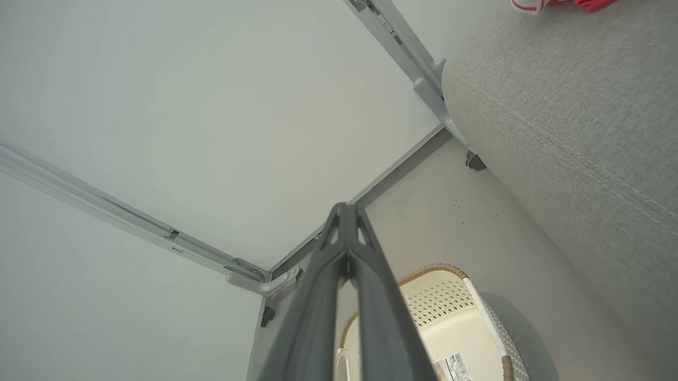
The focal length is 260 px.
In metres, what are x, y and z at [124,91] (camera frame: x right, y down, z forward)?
(-0.589, -0.270, 0.697)

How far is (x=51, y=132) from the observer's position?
740 millimetres

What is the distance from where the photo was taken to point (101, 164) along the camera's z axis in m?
0.815

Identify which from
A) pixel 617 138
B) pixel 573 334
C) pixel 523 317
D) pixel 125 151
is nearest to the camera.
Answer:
pixel 617 138

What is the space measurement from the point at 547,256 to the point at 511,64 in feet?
1.182

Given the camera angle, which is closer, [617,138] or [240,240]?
[617,138]

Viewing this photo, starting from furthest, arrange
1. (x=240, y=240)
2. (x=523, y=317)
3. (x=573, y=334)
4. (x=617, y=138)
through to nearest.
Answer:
1. (x=240, y=240)
2. (x=523, y=317)
3. (x=573, y=334)
4. (x=617, y=138)

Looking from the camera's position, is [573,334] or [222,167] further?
[222,167]

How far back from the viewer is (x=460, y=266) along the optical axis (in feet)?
1.899

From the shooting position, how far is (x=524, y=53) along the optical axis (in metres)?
0.285

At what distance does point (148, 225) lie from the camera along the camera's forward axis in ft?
3.039

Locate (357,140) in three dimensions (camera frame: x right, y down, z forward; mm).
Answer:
(63, -156, 823)

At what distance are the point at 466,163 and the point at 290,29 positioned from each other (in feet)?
1.871

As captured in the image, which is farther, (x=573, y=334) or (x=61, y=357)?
(x=61, y=357)

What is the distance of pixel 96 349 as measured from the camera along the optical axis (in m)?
0.606

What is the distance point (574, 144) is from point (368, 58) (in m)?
0.587

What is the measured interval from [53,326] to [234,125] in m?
0.660

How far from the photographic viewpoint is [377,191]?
3.229ft

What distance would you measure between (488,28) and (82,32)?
2.950ft

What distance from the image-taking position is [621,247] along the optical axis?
0.597 ft

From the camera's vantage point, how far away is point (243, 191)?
91.2 centimetres

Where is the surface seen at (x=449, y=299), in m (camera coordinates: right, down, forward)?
(0.213, 0.209, 0.490)

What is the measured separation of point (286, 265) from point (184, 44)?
891 mm
